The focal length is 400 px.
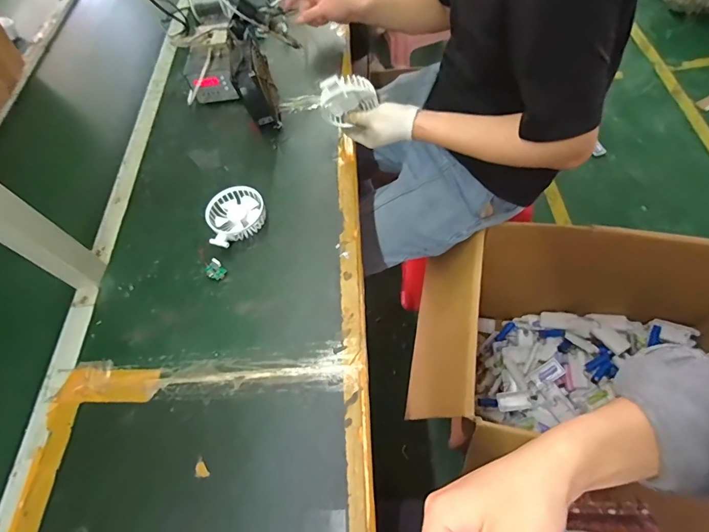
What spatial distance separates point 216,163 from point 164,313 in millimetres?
284

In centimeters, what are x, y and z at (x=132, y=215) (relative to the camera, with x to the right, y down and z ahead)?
(-37.6, -8.6, 67.4)

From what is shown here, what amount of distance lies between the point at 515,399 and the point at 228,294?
2.635 feet

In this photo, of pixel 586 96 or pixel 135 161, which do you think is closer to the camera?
pixel 586 96

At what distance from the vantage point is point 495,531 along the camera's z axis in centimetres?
24.2

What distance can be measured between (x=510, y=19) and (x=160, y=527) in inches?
28.24

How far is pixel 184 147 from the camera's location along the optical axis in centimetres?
74.7

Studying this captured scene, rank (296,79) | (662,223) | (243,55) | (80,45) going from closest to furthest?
(243,55) → (296,79) → (80,45) → (662,223)

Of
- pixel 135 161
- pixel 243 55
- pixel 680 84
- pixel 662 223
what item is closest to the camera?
pixel 243 55

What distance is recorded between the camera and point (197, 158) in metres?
0.726

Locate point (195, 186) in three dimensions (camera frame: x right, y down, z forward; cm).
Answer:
(-27.3, -13.7, 68.3)

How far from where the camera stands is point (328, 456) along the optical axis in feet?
1.526

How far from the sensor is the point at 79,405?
1.688 ft

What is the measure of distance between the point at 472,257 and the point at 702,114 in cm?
137.2

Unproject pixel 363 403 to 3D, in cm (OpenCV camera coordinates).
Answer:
(1.2, 16.9, 48.8)

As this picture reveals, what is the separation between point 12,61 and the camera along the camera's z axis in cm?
88.6

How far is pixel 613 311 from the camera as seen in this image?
102.2cm

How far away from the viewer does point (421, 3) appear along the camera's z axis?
2.677 feet

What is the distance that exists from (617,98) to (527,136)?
138.1 centimetres

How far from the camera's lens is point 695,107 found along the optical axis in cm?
152.6

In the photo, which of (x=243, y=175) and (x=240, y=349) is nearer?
(x=240, y=349)

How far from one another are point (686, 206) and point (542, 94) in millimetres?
1185

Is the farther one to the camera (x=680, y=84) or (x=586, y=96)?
(x=680, y=84)
